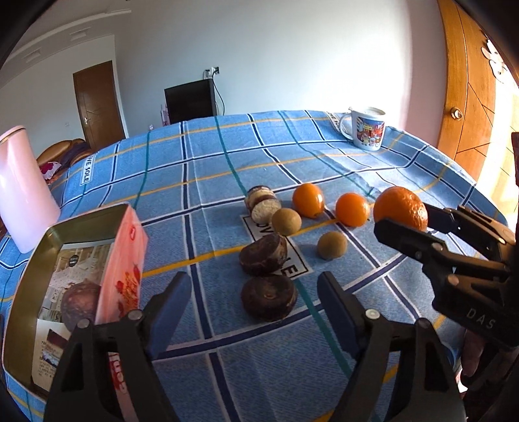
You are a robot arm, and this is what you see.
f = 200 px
Is the dark round fruit near (268, 297) more than 6 cm wide, edge to edge?
=> No
